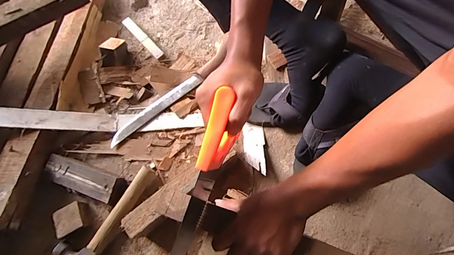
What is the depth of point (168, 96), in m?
0.62
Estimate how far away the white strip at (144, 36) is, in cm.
72.7
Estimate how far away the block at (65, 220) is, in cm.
52.8
